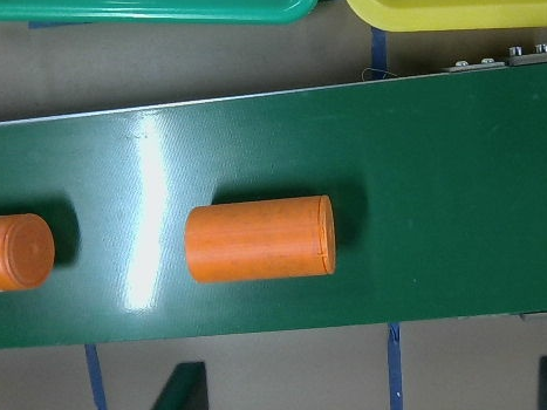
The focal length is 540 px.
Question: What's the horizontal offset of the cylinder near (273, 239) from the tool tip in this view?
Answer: left: 1.7 in

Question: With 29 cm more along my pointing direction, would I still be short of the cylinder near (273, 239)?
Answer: no

